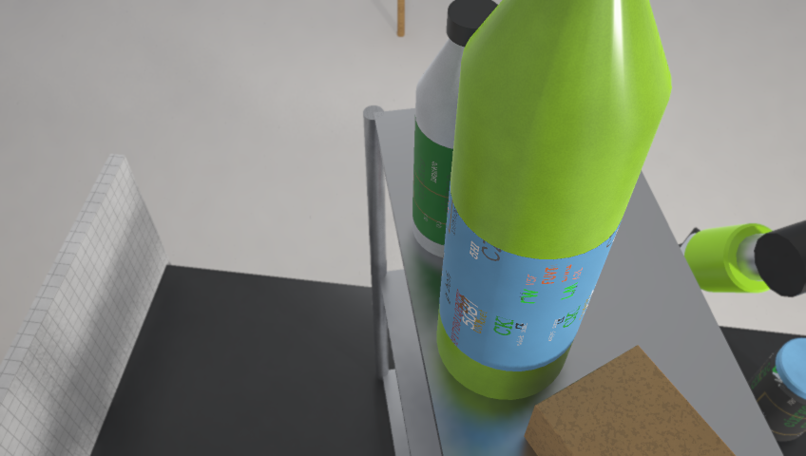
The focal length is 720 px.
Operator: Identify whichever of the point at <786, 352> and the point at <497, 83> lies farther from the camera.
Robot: The point at <786, 352>.
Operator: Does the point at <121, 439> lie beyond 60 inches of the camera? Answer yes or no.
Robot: No.
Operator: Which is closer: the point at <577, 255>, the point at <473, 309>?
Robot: The point at <577, 255>.
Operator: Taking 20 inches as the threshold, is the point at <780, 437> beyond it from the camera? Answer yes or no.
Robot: Yes.
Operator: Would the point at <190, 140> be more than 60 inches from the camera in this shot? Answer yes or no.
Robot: Yes.
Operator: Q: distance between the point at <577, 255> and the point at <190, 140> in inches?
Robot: 83 inches.
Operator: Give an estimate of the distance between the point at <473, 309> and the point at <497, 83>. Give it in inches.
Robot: 6 inches.
